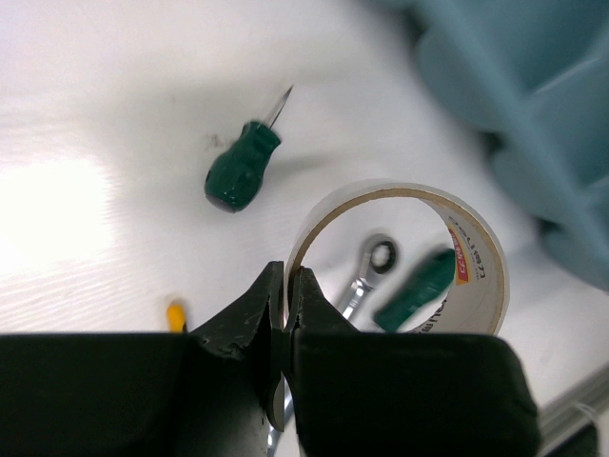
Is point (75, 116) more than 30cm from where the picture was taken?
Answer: no
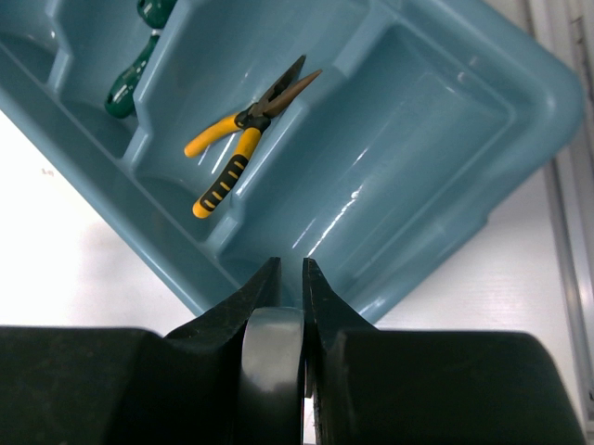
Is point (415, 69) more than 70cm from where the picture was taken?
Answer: no
